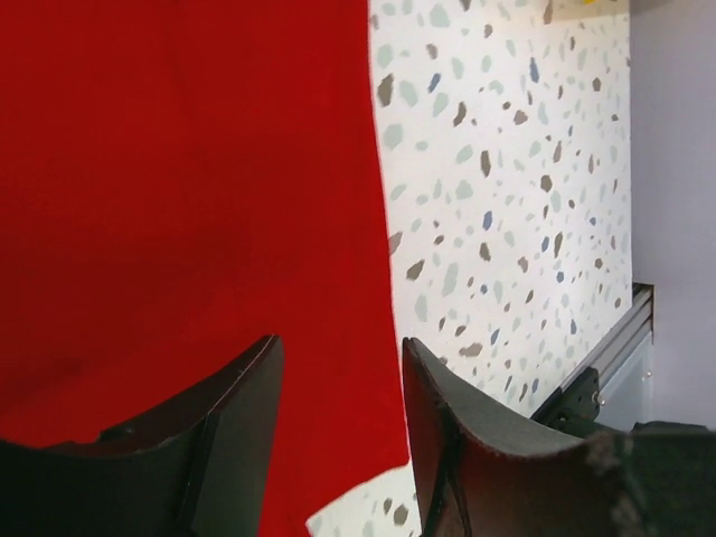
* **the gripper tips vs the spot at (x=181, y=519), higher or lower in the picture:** higher
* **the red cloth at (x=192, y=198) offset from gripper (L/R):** left: 70 mm
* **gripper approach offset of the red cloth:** 77 mm
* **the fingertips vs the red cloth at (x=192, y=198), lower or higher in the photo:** lower
